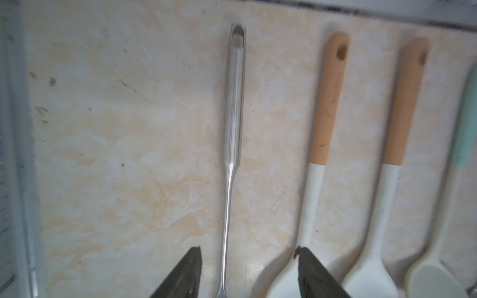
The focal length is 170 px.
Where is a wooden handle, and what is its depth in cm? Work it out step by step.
Pixel: (338, 41)
Edge pixels: (318, 96), (338, 99)
Apparent span = sqrt((338 - 318)^2 + (99 - 96)^2) = 20 px
True span: about 2.0 cm
Distance from the camera = focal length * true span / apparent span = 170 * 2.0 / 20 = 17.0 cm
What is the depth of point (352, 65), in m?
0.180
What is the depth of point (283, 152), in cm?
18.6
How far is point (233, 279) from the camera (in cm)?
19.8
